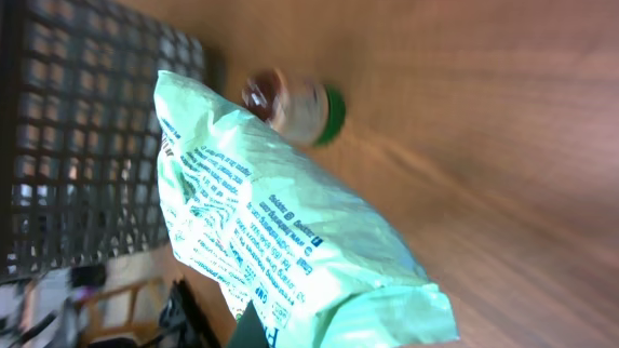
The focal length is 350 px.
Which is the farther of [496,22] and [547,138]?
[496,22]

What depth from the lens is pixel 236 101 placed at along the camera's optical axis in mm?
515

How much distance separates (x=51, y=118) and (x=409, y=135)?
15.19 inches

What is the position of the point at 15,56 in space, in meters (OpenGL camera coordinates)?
(-0.292, 0.117, -0.340)

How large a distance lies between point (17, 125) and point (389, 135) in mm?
383

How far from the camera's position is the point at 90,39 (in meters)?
0.385

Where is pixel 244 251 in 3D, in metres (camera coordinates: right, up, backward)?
(-0.013, -0.016, -0.072)

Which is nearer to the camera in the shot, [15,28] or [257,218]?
[257,218]

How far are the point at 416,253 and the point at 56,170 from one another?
0.413 m

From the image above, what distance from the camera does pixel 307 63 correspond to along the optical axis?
41.0 centimetres

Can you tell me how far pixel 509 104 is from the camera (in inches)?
9.86

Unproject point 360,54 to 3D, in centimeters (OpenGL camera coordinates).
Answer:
(5.1, 12.0, -35.2)

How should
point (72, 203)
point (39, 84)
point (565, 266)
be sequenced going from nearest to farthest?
point (565, 266) < point (39, 84) < point (72, 203)

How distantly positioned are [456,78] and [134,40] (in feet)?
1.213

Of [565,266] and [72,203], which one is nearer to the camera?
[565,266]

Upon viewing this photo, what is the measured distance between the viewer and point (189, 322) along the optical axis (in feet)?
1.730

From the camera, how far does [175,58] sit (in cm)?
46.4

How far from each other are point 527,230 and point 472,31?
0.504ft

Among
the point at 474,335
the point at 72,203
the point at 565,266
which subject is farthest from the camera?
the point at 72,203

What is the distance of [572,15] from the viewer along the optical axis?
22.7 centimetres

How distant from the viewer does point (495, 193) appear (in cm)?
25.3

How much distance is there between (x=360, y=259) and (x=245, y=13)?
1.738ft

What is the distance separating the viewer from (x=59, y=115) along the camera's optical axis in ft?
1.280
